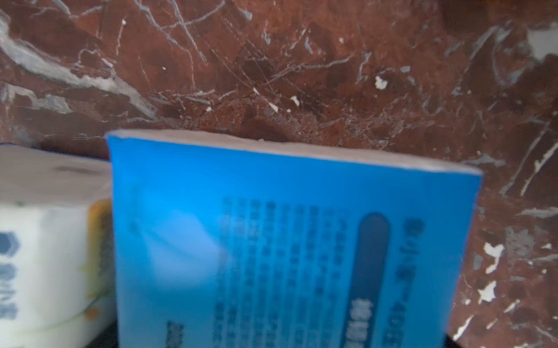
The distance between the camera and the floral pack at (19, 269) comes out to 2.2 inches.
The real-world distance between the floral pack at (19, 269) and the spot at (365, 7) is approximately 6.0 inches.
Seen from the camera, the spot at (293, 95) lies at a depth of 4.6 inches.
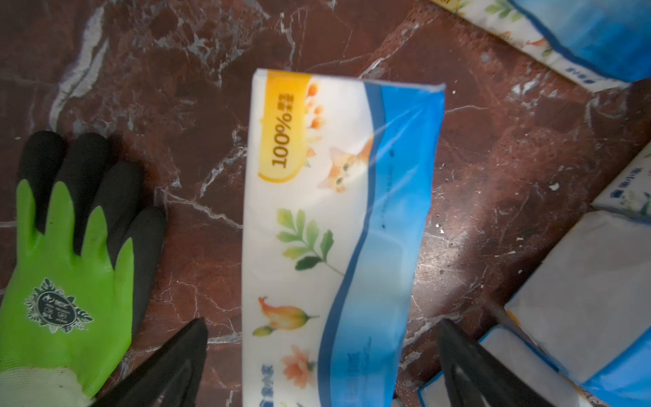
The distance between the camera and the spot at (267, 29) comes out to 5.9 inches.
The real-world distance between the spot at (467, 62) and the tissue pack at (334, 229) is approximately 6.0 inches.
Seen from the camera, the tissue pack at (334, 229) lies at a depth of 3.2 inches.
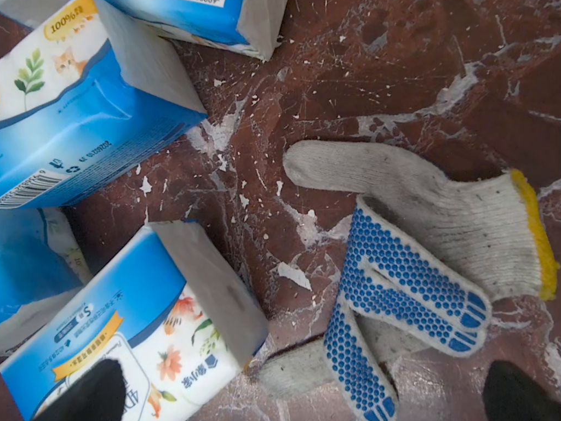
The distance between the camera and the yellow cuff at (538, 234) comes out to 8.5 inches.
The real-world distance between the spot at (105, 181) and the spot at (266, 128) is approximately 5.0 inches.
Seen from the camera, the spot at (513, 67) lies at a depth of 8.8 inches.
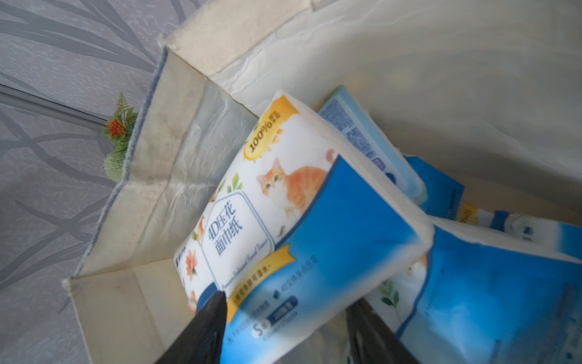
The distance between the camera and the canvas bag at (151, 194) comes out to 5.3 inches.
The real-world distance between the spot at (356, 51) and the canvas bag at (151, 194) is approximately 6.4 inches.
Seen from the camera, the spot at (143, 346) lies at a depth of 4.7 inches.
